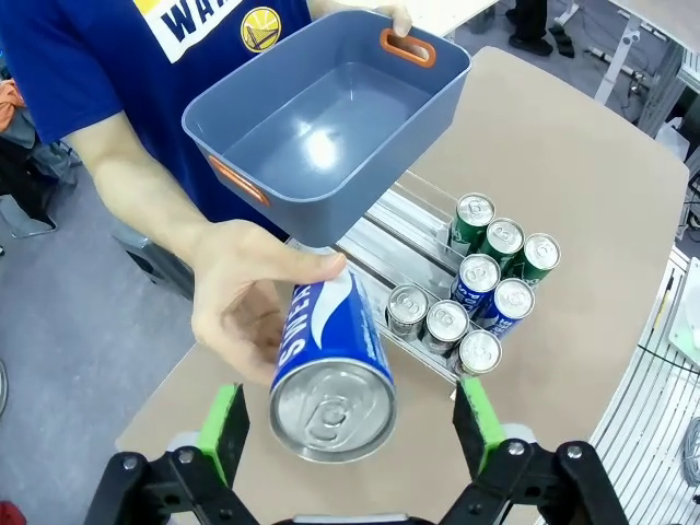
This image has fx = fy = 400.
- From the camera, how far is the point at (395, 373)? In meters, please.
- I'd say 0.569 meters.
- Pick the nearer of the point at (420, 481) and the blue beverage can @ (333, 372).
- That would be the blue beverage can @ (333, 372).
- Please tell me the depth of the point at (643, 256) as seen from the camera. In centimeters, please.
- It's about 59.7 centimeters away.
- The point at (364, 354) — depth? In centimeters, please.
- 16.2 centimeters from the camera.
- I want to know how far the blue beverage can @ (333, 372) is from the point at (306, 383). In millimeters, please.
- My estimate is 12 millimeters.
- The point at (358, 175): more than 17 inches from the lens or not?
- No.
